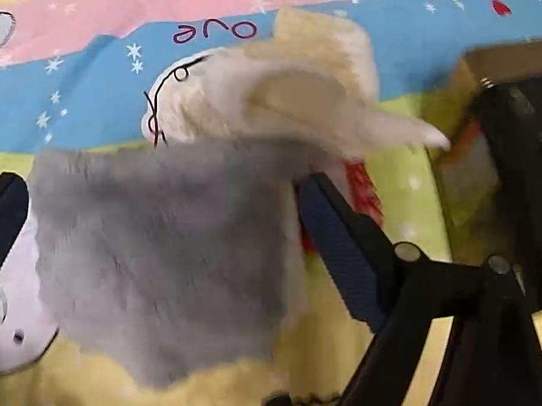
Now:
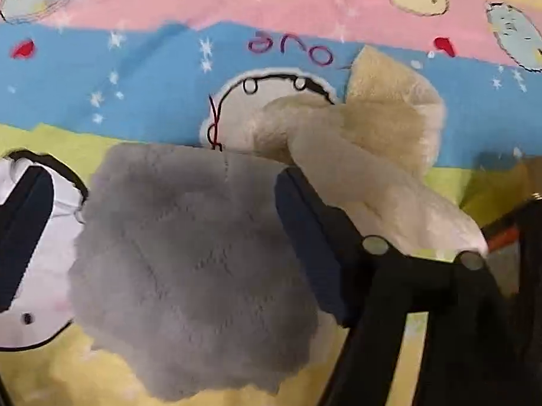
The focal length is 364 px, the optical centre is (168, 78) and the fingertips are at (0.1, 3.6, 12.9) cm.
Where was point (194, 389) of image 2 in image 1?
[183, 369]
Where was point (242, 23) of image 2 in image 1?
[165, 21]
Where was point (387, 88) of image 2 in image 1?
[312, 39]
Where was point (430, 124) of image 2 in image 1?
[362, 59]
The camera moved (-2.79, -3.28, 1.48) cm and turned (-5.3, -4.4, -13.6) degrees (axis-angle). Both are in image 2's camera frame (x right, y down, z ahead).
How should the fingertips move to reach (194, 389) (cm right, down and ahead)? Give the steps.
Match in image 1: (183, 369)
Lens distortion: too large to triangulate
Estimated depth ≈ 13.6 cm
Right of the camera ≈ 1.3 cm
Down from the camera ≈ 16.1 cm
From the fingertips = (right, down, depth) - fingertips = (1.3, 16.1, 13.6) - (0.1, 3.6, 12.9) = (1.2, 12.5, 0.7) cm
Is that point where the fingertips would close? no
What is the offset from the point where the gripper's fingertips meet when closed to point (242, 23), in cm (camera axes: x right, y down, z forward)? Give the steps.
Match in image 1: (165, 21)
Lens distortion: small
With the camera's turn undone = (165, 21) rotated by (5.3, 4.4, 13.6) degrees = (211, -10)
Parallax in y = -10 - 23 = -33 px
Pixels from centre = -10 - 78 = -88 px
Depth = (focal length · move down - pixels from centre · move ahead) / parallax = (364 · (-3.28) - (-88) · 1.48) / (-33) = (-1193.92 - (-130.24)) / (-33) = -1063.68 / (-33) = 32.2 cm
Right of the camera ≈ 6.7 cm
Down from the camera ≈ -5.0 cm
From the fingertips = (right, down, depth) - fingertips = (6.7, -5.0, 32.2) - (0.1, 3.6, 12.9) = (6.6, -8.6, 19.3) cm
Is that point where the fingertips would close? no
